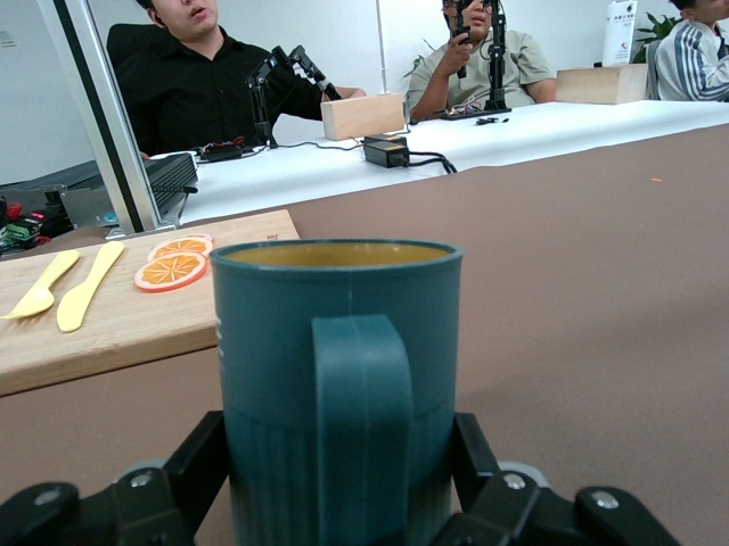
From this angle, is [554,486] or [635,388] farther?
[635,388]

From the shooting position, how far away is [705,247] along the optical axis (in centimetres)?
33.8

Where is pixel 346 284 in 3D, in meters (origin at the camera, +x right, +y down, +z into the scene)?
(-0.005, 0.002, 0.102)

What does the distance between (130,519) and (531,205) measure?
46.1 cm

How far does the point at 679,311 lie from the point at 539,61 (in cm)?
154.7

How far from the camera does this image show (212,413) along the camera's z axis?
152mm

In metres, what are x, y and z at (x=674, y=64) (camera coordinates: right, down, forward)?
(1.011, -0.705, 1.444)

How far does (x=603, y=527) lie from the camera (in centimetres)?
9.2

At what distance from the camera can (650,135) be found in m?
0.758

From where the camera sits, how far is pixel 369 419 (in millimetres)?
90

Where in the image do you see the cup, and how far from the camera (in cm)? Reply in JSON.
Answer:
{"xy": [337, 341], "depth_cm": 9.5}

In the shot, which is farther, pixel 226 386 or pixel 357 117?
pixel 357 117

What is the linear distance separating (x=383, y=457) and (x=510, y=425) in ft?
0.413

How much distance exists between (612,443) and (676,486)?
2.5cm

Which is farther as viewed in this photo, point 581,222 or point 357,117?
point 357,117

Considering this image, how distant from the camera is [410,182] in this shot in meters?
0.615

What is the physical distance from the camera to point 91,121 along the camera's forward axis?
0.460m

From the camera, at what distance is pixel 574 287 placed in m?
0.304
